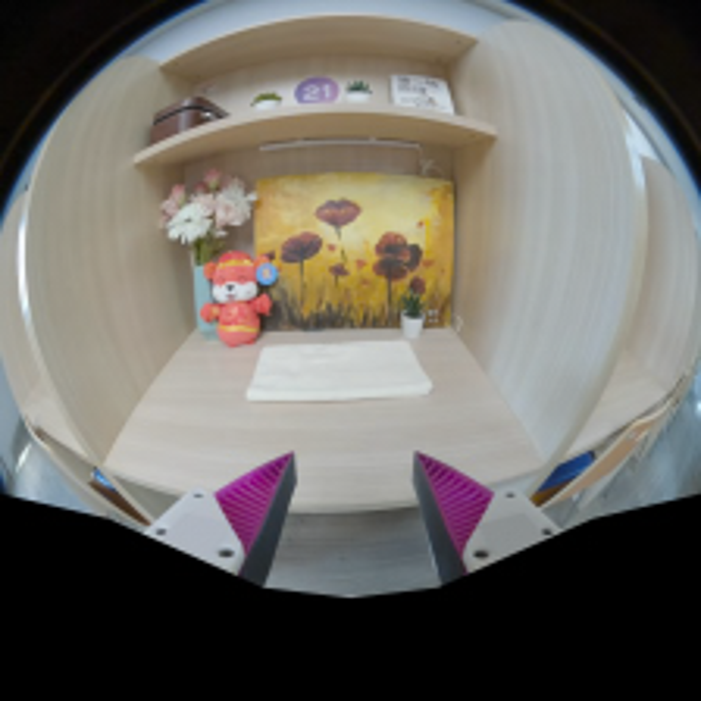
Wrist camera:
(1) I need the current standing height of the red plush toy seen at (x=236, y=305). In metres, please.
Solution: Approx. 0.199 metres
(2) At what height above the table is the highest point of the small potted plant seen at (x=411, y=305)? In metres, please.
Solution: Approx. 0.113 metres
